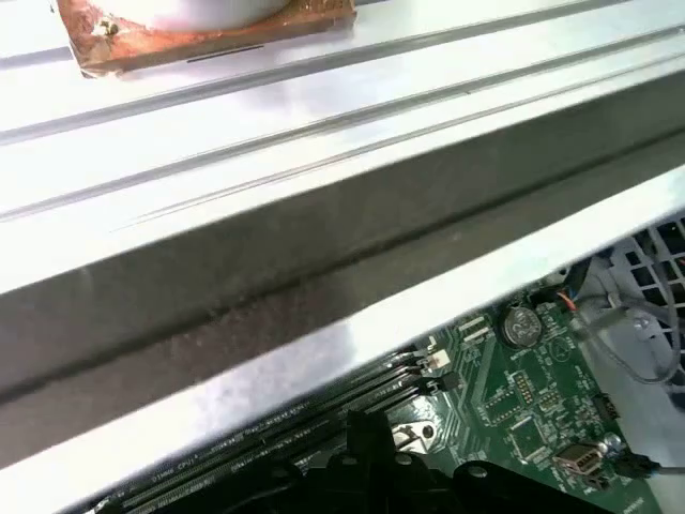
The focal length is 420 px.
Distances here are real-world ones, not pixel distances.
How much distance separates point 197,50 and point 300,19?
0.190 ft

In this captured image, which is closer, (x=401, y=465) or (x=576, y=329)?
(x=401, y=465)

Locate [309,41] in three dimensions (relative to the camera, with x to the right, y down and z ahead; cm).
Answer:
(-1.9, -12.5, 23.8)

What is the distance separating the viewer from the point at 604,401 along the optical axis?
211mm

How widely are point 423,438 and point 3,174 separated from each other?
0.221 m

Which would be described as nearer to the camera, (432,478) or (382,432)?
(432,478)

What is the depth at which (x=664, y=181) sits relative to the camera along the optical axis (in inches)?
2.24

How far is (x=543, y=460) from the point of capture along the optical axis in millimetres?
200

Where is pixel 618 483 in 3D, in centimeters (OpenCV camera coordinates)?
(13.5, 10.9, 20.6)

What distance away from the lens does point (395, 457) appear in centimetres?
11.5

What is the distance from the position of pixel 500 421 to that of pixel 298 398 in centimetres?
18.9

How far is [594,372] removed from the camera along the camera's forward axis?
0.231 metres

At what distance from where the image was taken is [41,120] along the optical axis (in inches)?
7.71

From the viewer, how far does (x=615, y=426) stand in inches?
8.34

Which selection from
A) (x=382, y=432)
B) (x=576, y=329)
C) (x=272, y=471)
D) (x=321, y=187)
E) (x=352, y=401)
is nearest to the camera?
(x=321, y=187)

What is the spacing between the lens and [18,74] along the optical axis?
0.651 feet

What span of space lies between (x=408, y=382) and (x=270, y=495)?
112 millimetres

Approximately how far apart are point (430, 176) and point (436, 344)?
166 millimetres

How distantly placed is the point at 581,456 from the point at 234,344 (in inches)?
8.26

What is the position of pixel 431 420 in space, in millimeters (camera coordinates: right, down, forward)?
(40, 72, 192)

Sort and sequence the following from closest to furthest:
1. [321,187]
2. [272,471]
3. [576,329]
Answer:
[321,187] < [272,471] < [576,329]

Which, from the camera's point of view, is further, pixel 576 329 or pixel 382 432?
pixel 576 329

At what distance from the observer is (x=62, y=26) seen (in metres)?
0.206
